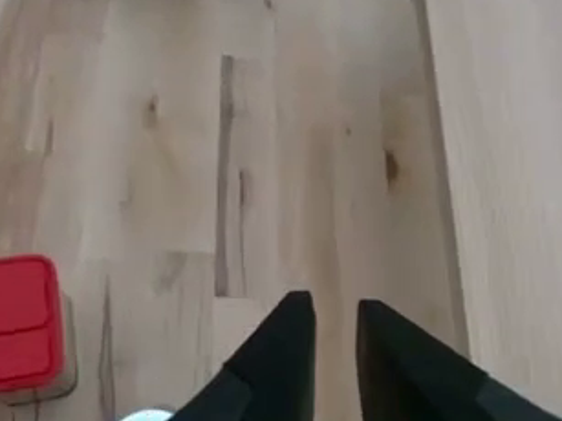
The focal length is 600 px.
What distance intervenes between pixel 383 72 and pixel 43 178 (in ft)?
0.928

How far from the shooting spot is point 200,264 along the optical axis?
1.325 ft

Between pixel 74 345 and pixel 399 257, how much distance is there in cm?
23.3

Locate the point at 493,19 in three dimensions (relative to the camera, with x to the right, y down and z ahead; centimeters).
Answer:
(12.4, -11.2, 34.7)

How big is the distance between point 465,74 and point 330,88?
0.170 m

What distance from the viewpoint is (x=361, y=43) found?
0.508 meters

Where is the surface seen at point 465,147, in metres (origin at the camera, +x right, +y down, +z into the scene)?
(0.095, -0.033, 0.307)

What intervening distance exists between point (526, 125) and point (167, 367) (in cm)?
25.6

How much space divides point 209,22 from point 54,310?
28.1cm

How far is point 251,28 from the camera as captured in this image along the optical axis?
489mm

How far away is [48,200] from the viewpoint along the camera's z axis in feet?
1.307

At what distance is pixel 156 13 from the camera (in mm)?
475

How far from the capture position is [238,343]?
0.389m

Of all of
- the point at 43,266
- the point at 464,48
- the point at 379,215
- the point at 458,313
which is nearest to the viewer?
the point at 458,313

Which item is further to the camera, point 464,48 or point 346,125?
point 346,125

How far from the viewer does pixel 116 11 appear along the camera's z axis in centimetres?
46.8

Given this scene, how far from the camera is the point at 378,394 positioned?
88 mm

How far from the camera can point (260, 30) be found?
490mm

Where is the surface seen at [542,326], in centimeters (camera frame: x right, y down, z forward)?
(12.2, 5.4, 27.5)

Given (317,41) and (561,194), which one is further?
(317,41)

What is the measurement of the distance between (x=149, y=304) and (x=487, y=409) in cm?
34.1

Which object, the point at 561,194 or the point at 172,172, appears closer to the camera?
the point at 561,194

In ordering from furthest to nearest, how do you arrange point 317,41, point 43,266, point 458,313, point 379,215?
point 317,41, point 379,215, point 43,266, point 458,313
